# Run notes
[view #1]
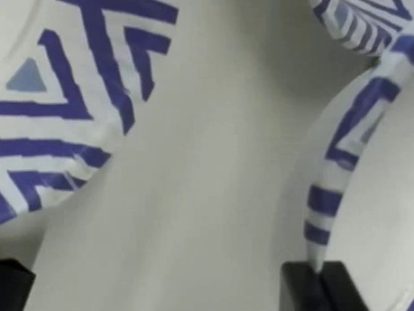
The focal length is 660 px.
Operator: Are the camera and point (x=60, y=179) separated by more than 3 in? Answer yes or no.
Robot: Yes.
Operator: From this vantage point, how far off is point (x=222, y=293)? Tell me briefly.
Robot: About 11.8 in from the camera.
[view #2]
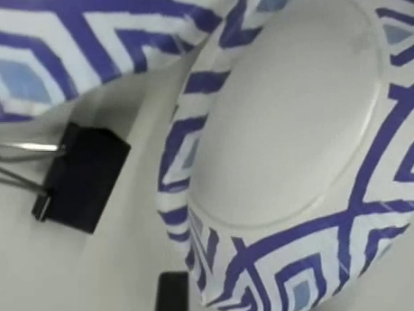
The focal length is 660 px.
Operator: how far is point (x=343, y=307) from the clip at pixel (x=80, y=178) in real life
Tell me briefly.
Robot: About 8.3 in apart.
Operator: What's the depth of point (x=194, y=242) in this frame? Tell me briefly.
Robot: 8.9 in.
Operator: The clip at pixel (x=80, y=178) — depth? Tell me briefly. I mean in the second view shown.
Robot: Roughly 8.0 in from the viewpoint.
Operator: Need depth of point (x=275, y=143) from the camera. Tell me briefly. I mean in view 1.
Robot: Depth: 11.8 in.
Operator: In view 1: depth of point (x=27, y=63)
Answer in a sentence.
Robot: That's 7.8 in.
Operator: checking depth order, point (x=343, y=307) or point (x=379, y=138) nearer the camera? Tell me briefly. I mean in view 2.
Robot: Going with point (x=379, y=138).
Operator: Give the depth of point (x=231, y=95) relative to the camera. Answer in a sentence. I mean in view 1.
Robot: The depth is 10.7 in.
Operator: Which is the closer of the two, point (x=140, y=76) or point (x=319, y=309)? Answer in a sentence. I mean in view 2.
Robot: Point (x=140, y=76) is the nearer one.
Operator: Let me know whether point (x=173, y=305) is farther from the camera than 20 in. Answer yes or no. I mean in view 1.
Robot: No.
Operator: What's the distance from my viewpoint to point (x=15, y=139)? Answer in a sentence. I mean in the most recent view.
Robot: That's 7.8 in.
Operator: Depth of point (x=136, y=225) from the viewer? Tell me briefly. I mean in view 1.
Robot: Somewhere near 10.0 in.
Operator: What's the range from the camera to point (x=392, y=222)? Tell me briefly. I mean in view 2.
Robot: About 11.1 in from the camera.
